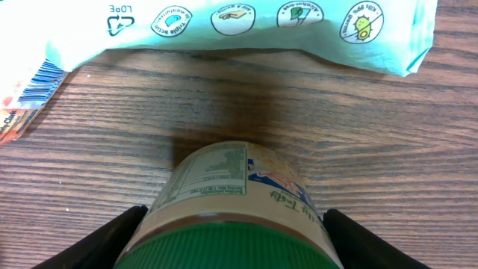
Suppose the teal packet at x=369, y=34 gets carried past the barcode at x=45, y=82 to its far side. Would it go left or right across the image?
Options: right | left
left
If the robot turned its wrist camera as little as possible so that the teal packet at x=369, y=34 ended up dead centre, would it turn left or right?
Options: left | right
right
